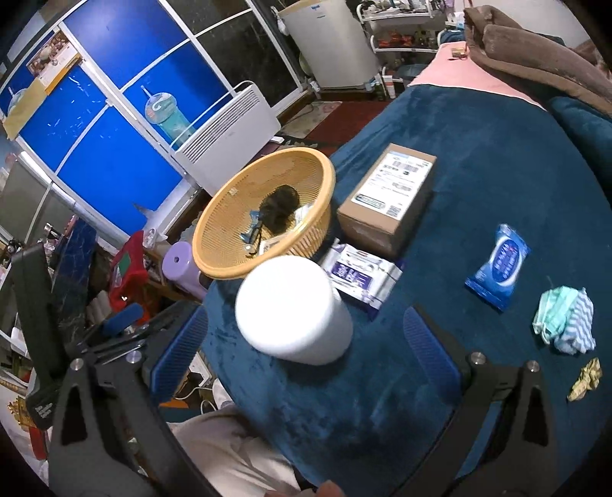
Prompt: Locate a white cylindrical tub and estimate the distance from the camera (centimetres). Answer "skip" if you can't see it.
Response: [293, 310], 19 cm

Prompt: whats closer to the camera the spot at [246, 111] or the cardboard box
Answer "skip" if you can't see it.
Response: the cardboard box

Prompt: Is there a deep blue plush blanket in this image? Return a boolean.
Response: true

